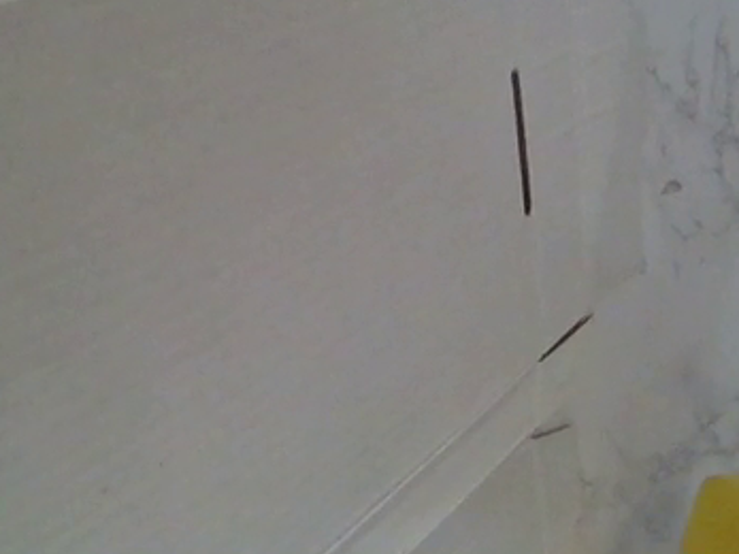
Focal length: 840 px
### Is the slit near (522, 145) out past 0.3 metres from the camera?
Nope.

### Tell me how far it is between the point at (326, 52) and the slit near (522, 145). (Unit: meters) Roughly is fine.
About 0.08 metres.

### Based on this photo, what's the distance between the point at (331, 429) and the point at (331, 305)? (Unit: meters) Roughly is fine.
About 0.03 metres.

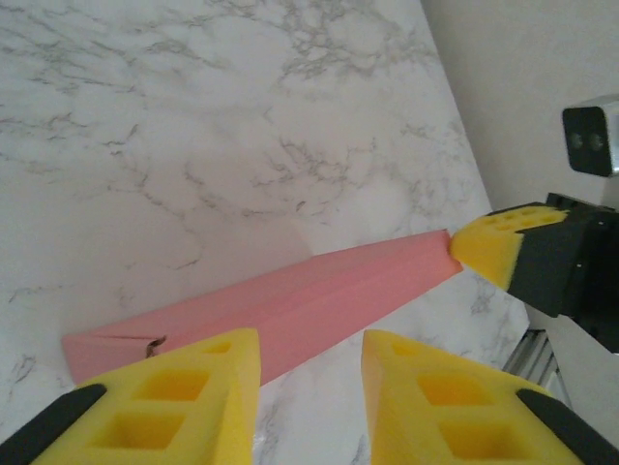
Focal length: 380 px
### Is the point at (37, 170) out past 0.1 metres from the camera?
Yep.

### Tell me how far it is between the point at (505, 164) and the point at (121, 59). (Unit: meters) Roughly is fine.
About 0.61 metres.

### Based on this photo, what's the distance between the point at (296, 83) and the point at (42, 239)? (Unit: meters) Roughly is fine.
About 0.26 metres.

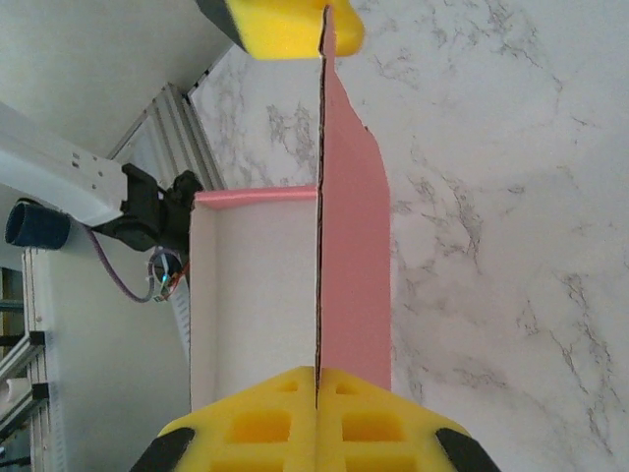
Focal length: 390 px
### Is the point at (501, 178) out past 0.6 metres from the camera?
Nope.

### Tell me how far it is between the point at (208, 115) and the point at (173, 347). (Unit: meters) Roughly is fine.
About 0.36 metres.

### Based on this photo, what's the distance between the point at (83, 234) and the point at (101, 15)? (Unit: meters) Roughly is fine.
About 0.41 metres.

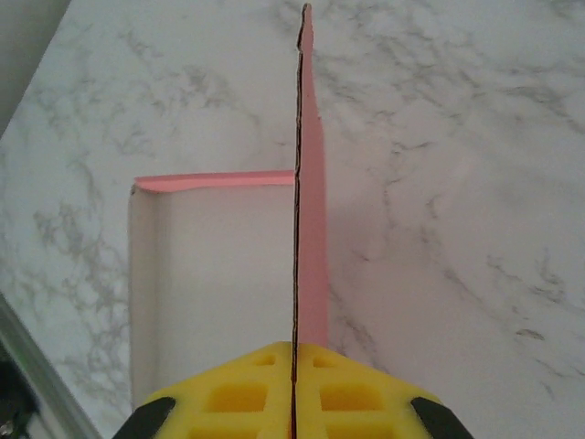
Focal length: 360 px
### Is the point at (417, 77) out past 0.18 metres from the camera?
Yep.

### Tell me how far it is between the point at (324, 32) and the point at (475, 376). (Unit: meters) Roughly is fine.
About 0.31 metres.

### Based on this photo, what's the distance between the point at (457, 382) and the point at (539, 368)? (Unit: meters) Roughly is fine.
About 0.05 metres.

